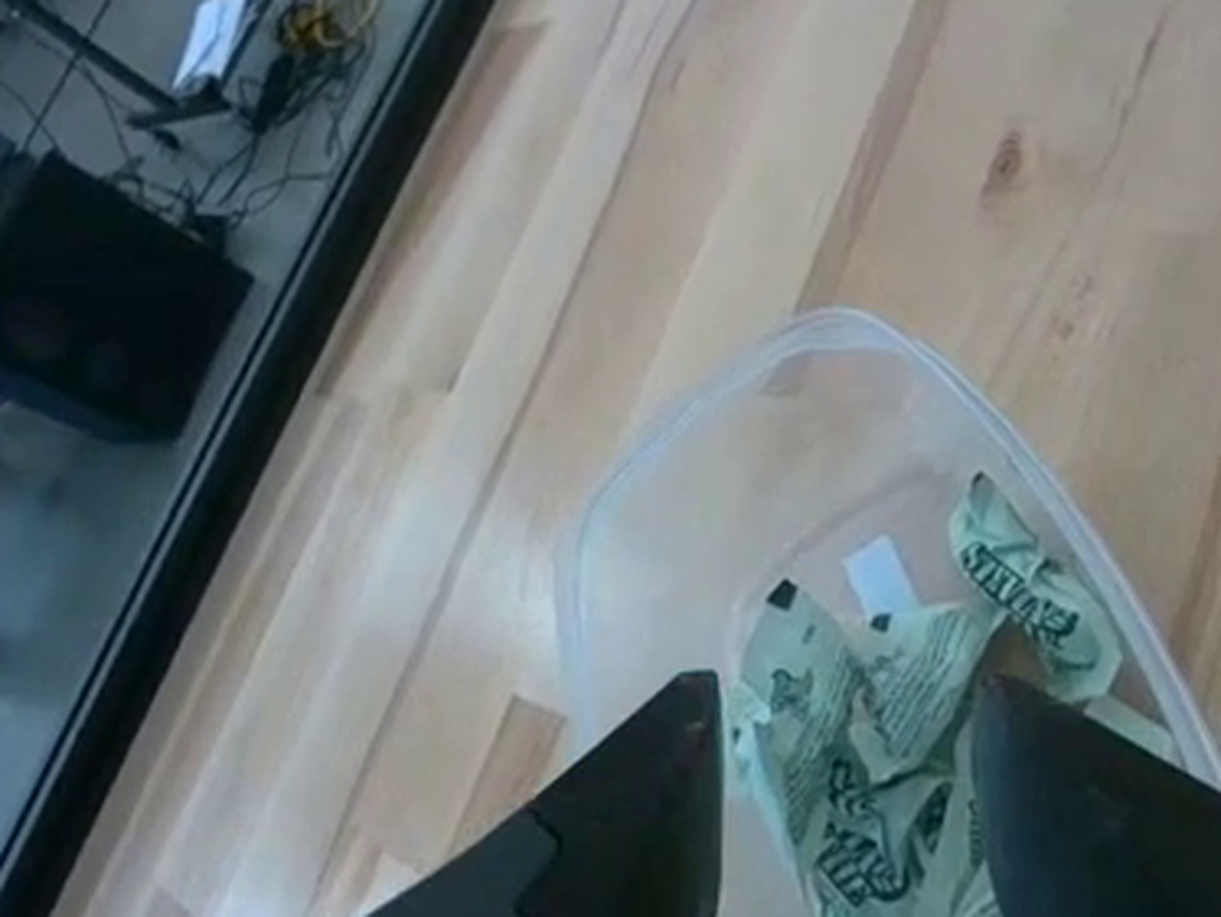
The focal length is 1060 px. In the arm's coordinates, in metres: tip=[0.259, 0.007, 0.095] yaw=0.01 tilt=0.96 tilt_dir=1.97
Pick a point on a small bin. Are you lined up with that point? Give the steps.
Small bin: pixel (821, 455)
Spot straight below the gripper: (1083, 887)
Gap right in the image ≈ -0.046 m
Gap up in the image ≈ 0.105 m
Image right, in the arm's axes = (cos(yaw), sin(yaw)) = (cos(0.01), sin(0.01)) = (1.000, 0.010)
Image up, in the arm's axes = (-sin(yaw), cos(yaw)) = (-0.010, 1.000)
Move = gap right × image right + gap up × image up = -0.046 × (1.000, 0.010) + 0.105 × (-0.010, 1.000) = (-0.047, 0.105) m
Goal = tip + move = (0.259, 0.007) + (-0.047, 0.105) = (0.212, 0.112) m
Length of the move = √((-0.047)² + 0.105²) = 0.115 m
Lined up (within 0.02 m)? 0.115 ≥ 0.02, so no
